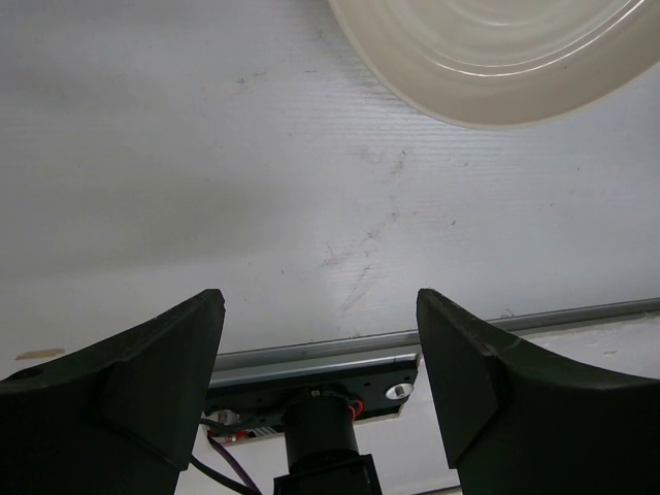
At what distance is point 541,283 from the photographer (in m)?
0.334

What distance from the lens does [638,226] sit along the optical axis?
0.308 m

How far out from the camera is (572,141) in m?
0.240

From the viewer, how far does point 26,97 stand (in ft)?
0.553

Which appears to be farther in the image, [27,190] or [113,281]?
[113,281]

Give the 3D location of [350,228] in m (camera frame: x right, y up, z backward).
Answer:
(0.011, 0.016, -0.253)

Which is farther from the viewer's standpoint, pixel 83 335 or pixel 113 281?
pixel 83 335

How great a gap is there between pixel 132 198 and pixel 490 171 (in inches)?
8.04

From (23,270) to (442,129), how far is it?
0.816 feet

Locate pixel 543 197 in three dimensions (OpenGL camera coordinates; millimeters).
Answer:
(141, 37, -267)

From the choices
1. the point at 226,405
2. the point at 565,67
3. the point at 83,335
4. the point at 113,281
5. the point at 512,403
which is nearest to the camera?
the point at 512,403

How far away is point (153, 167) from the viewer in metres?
0.201

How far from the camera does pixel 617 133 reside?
0.242 metres

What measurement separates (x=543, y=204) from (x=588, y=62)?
100mm

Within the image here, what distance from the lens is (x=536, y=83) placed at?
196mm

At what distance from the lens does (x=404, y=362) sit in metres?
0.376

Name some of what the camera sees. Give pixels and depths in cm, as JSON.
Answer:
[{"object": "table", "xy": [206, 155], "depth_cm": 20.2}, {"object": "cream plate", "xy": [495, 62], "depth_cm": 19.3}]

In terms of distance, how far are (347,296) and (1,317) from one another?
222mm
